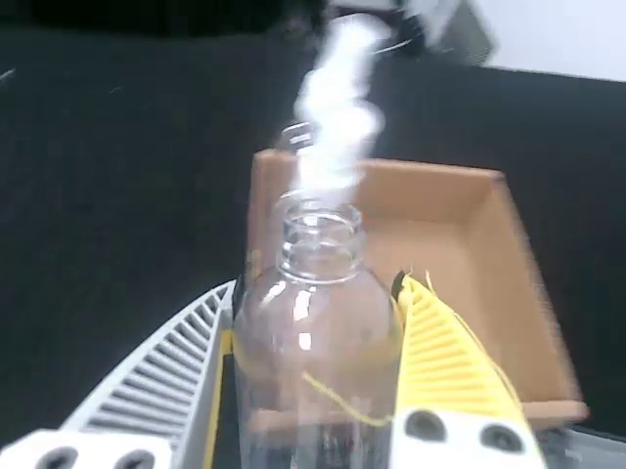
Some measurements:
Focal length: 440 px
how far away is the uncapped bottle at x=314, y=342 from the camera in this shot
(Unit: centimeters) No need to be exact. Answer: 11 cm, roughly.
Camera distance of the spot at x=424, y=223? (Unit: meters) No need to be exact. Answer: Somewhere near 0.32 m.
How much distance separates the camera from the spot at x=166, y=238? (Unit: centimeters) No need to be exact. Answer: The depth is 28 cm.
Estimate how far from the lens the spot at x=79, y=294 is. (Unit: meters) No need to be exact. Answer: Roughly 0.25 m.
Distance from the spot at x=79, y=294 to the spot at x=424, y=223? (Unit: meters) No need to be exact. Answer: The distance is about 0.23 m.
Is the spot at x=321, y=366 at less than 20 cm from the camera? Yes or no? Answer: Yes.
